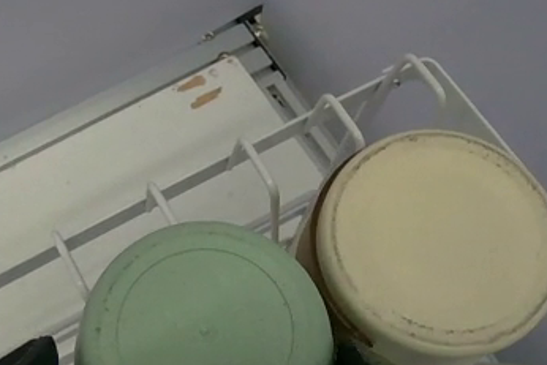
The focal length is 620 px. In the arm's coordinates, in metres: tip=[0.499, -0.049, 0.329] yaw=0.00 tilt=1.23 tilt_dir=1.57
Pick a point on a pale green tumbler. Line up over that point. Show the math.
Pale green tumbler: pixel (206, 348)
Going straight down, the gripper lands at: (191, 337)
Gap right in the picture ≈ 0.003 m
Gap up in the picture ≈ -0.006 m
Picture right, in the arm's axes = (cos(yaw), sin(yaw)) = (cos(0.00), sin(0.00)) = (1.000, 0.000)
Picture up, in the arm's axes = (-sin(yaw), cos(yaw)) = (0.000, 1.000)
Move = gap right × picture right + gap up × picture up = 0.003 × (1.000, 0.000) + (-0.006) × (0.000, 1.000) = (0.003, -0.006) m
Target = tip + move = (0.499, -0.049) + (0.003, -0.006) = (0.502, -0.055) m
Length of the move = √(0.003² + (-0.006)²) = 0.007 m
Lined up already (within 0.02 m)? 0.007 < 0.02, so yes
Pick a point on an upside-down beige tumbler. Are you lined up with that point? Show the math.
Upside-down beige tumbler: pixel (438, 245)
Going straight down, the gripper lands at: (191, 337)
Gap right in the picture ≈ 0.066 m
Gap up in the picture ≈ 0.026 m
Picture right, in the arm's axes = (cos(yaw), sin(yaw)) = (cos(0.00), sin(0.00)) = (1.000, 0.000)
Picture up, in the arm's axes = (-sin(yaw), cos(yaw)) = (0.000, 1.000)
Move = gap right × picture right + gap up × picture up = 0.066 × (1.000, 0.000) + 0.026 × (0.000, 1.000) = (0.066, 0.026) m
Target = tip + move = (0.499, -0.049) + (0.066, 0.026) = (0.565, -0.023) m
Length of the move = √(0.066² + 0.026²) = 0.071 m
Lined up (within 0.02 m)? 0.071 ≥ 0.02, so no
